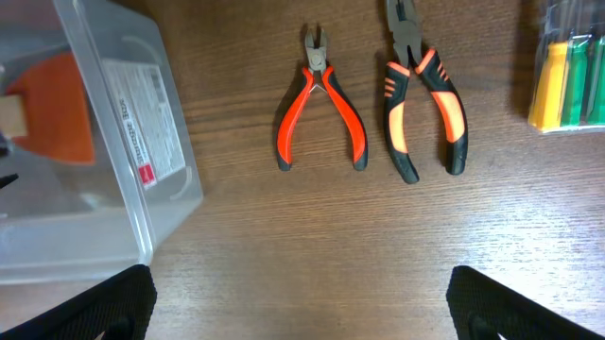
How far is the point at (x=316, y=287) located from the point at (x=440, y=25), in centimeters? 24.3 centimeters
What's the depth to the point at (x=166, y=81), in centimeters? 24.8 centimeters
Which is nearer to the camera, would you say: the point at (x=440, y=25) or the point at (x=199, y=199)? The point at (x=440, y=25)
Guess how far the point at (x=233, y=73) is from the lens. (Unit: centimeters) 25.0 centimeters
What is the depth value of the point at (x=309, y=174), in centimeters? 26.2 centimeters
